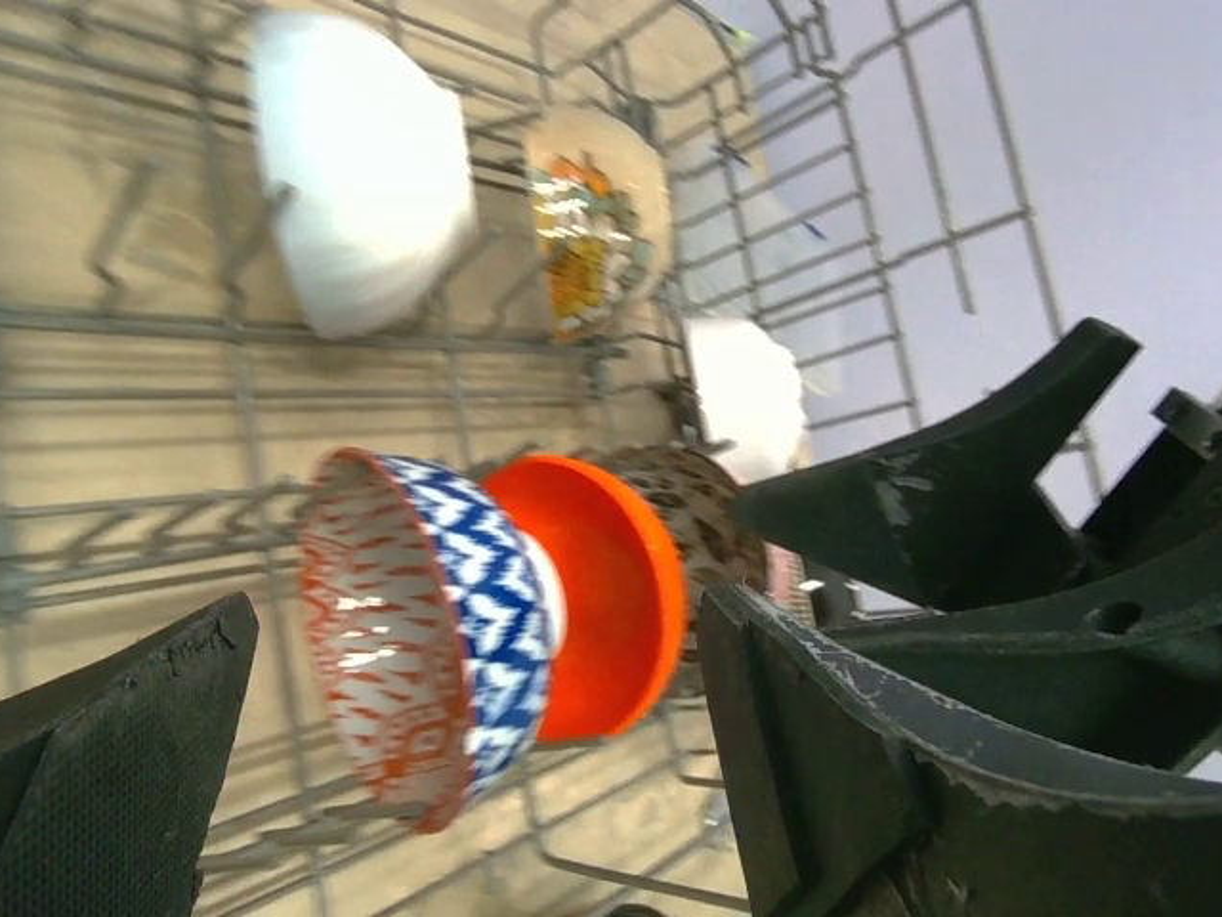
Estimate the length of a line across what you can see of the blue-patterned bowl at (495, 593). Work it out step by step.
Real size ≈ 8.9 cm
Opposite edges: (447, 469), (519, 756)
Apparent size = √((519 − 447)² + (756 − 469)²) = 296 px
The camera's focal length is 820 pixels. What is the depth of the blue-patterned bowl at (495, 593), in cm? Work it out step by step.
Depth = focal length × real size / apparent size = 820 × 8.9 / 296 = 24.7 cm
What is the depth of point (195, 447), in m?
0.336
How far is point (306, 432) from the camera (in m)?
0.373
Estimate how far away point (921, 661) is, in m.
0.175
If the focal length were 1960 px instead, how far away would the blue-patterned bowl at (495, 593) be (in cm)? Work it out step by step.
Depth = focal length × real size / apparent size = 1960 × 8.9 / 296 = 58.9 cm
